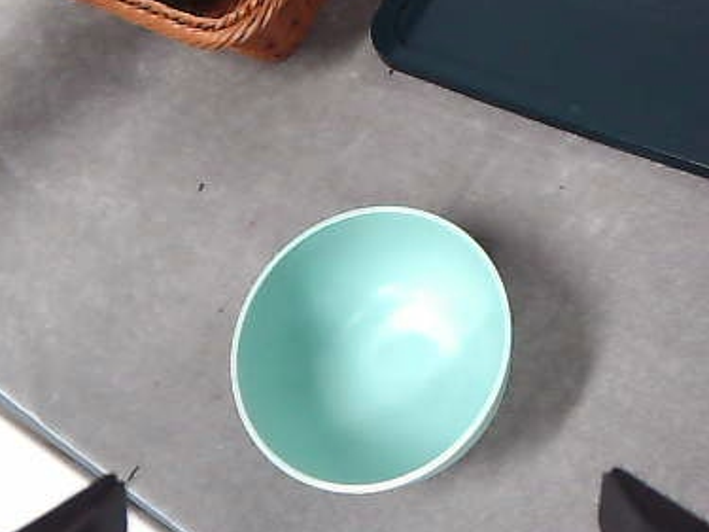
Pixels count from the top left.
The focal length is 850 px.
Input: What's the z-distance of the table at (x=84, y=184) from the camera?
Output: 51.0 centimeters
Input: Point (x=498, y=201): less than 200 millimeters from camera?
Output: no
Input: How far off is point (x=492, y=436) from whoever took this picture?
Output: 36.5 centimeters
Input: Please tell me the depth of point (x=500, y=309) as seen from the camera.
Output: 33.7 centimeters
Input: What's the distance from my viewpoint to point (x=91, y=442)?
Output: 43.8 centimeters
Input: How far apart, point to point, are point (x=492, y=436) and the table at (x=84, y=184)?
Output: 29.0 centimeters
